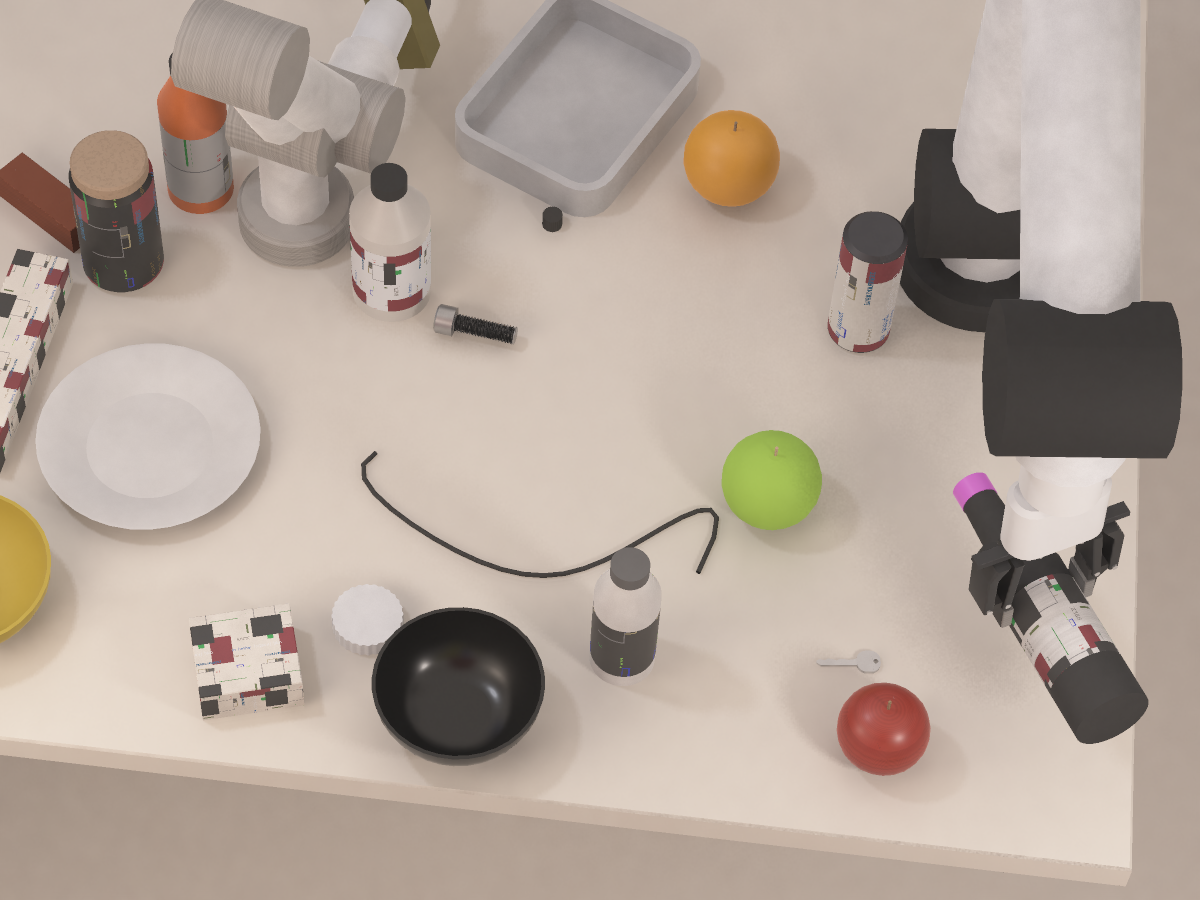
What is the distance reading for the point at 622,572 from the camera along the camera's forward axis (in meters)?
2.369

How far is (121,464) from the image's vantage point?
2.567 m

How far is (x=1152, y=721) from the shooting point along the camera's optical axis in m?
3.381

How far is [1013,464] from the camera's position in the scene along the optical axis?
260.6 centimetres

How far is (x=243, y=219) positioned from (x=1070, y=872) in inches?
34.54

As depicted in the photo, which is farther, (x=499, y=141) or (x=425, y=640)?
(x=499, y=141)

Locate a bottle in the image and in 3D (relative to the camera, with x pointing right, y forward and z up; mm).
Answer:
(625,619), at (19, 2393, -128)

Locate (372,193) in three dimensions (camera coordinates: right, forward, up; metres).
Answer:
(-0.184, 2.555, 0.207)

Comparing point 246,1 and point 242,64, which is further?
point 246,1

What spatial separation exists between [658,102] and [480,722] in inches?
25.23

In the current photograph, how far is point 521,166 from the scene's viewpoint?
271.4cm

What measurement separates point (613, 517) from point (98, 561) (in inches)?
16.31

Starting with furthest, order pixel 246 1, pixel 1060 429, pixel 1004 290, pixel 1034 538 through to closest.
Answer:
pixel 246 1 → pixel 1004 290 → pixel 1034 538 → pixel 1060 429

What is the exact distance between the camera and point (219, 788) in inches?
129.70

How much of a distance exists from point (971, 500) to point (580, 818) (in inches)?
15.28

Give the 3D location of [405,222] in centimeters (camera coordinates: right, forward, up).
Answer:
(-15.8, 256.6, 18.5)

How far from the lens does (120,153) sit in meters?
2.567

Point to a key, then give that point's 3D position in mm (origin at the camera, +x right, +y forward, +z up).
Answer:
[861,662], at (206, 2494, -168)

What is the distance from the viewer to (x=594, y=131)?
2777 mm
